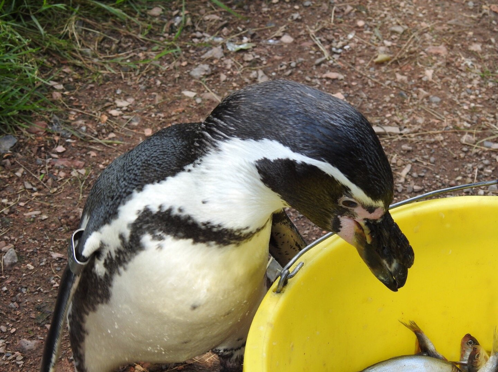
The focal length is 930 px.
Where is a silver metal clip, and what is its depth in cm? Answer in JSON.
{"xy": [73, 253], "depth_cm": 80.2}
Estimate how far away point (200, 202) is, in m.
0.755
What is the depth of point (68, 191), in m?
1.149
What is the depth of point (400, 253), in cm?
75.9
